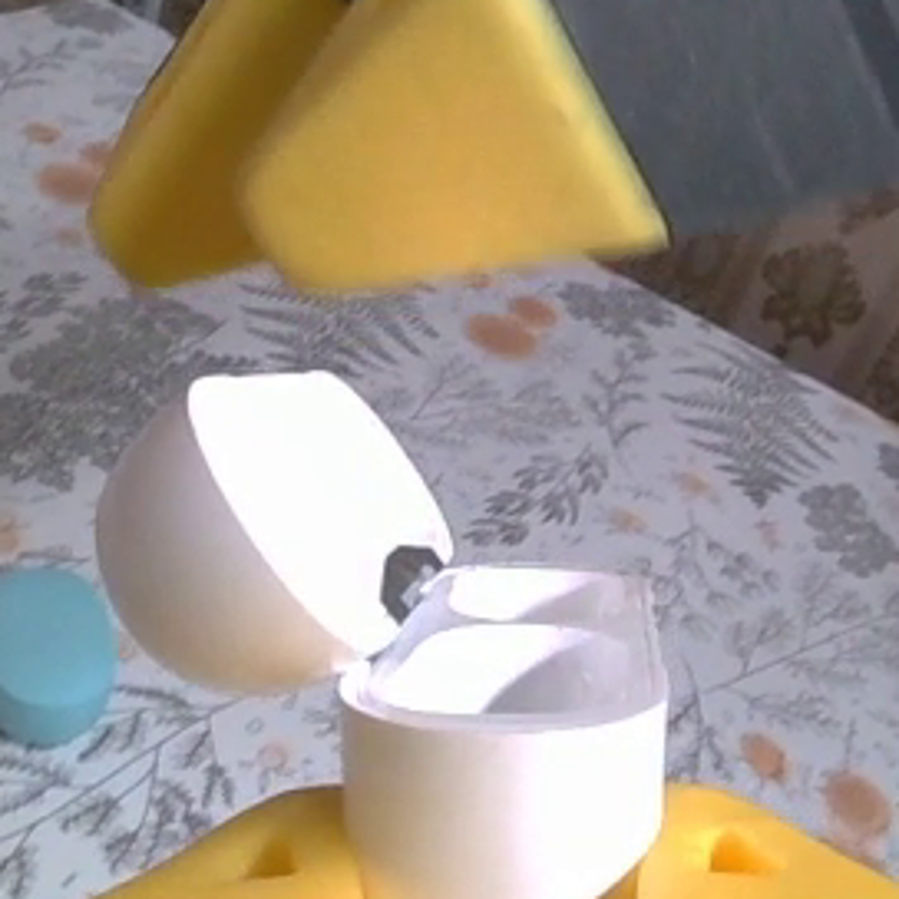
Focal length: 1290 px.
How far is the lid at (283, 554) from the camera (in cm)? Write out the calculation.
Actual size ≈ 2.0 cm
Opposite edges: (150, 421), (374, 645)
Size in the image = sqrt((374 - 150)^2 + (645 - 421)^2) = 317 px
Distance from the camera = focal length * actual size / size in the image = 1290 * 2.0 / 317 = 8.1 cm
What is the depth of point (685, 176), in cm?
12.5
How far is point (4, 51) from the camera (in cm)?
77.6
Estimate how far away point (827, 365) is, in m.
0.824
